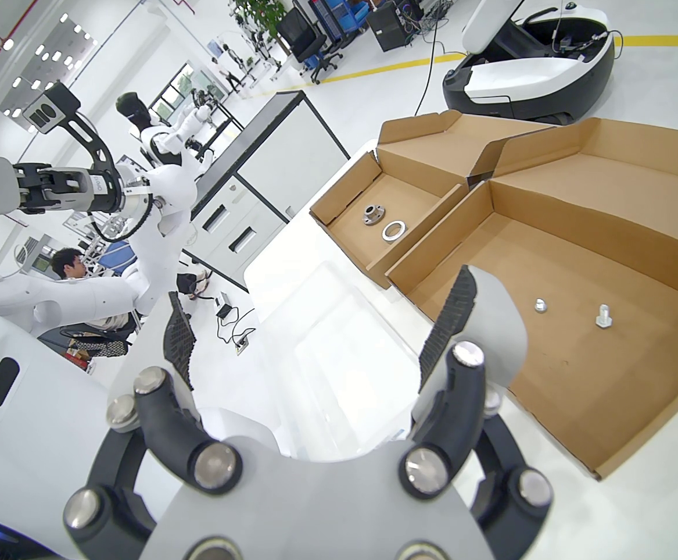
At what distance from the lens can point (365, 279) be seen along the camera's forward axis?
560 mm

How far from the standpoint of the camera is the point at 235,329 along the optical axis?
2176 millimetres

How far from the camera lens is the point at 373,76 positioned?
10.143ft

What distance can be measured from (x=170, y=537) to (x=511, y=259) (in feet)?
1.524

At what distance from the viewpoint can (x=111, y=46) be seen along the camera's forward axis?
14.070 feet

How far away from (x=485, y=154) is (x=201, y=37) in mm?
6371

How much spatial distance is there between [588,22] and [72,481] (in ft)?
7.135

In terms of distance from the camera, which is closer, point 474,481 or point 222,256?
point 474,481

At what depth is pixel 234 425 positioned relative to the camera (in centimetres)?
48.9

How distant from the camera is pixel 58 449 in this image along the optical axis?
291mm

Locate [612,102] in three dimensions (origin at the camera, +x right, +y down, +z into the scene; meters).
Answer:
(1.270, -0.823, 1.213)

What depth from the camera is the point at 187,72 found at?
185.60 inches

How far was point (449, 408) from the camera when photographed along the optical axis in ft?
0.219

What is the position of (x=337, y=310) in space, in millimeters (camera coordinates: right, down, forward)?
(-10, 62, 559)

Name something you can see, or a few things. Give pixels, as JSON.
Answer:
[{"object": "small ring", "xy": [395, 232]}]

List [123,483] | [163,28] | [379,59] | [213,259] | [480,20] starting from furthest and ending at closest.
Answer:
[163,28], [379,59], [480,20], [213,259], [123,483]

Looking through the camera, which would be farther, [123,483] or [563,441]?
[563,441]

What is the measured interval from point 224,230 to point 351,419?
2.718ft
